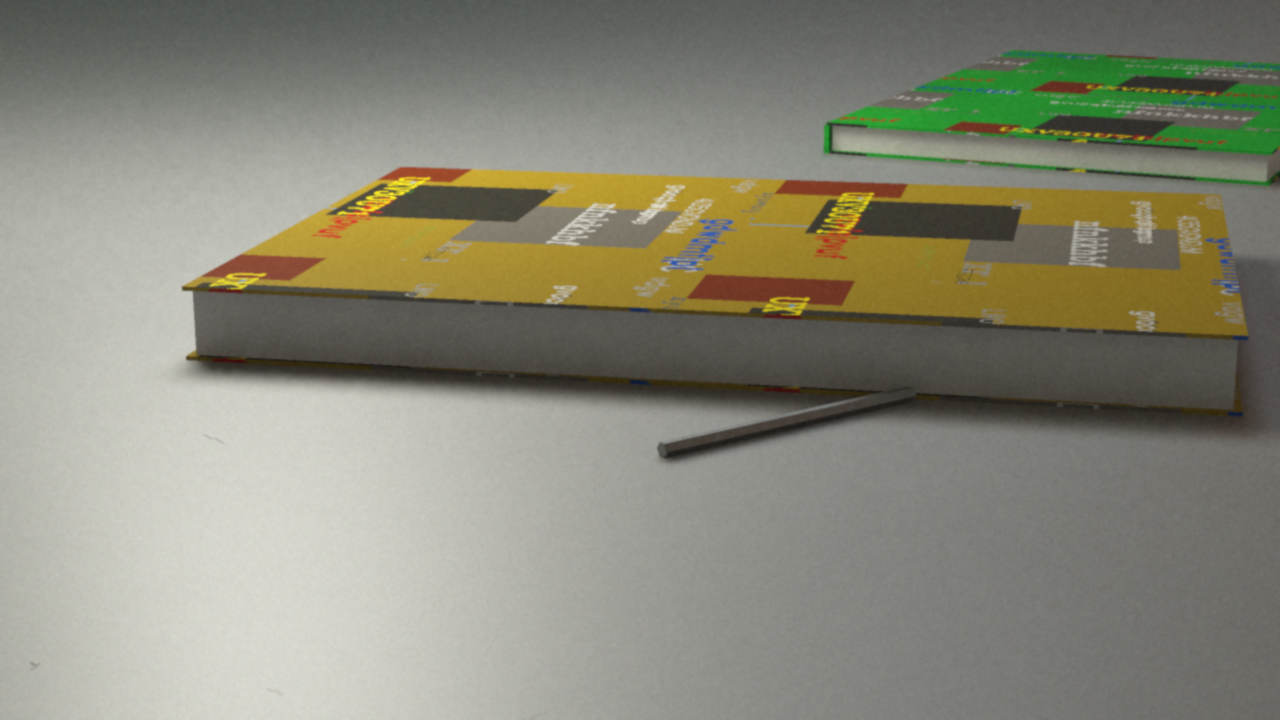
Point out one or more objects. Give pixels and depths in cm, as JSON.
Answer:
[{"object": "book", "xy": [750, 288], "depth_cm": 51.5}]

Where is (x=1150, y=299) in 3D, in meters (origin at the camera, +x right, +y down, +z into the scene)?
(0.115, -0.014, 0.503)

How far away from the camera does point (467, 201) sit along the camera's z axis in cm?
62.0

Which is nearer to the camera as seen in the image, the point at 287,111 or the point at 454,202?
the point at 454,202

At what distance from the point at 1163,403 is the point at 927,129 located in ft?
1.036

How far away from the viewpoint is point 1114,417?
475 millimetres

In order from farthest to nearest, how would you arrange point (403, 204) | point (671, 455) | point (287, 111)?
point (287, 111), point (403, 204), point (671, 455)

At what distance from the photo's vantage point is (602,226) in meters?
0.586

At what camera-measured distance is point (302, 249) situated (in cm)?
55.9

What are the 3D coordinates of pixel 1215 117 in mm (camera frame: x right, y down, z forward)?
(208, -88, 805)

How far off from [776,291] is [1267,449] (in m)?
0.118

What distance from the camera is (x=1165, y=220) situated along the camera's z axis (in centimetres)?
59.0

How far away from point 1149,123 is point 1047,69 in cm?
14.7

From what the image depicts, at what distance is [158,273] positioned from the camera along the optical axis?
615mm

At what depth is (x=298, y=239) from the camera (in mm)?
571

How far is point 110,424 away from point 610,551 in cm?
13.4

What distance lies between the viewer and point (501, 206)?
0.613m

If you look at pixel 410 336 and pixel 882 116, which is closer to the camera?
pixel 410 336
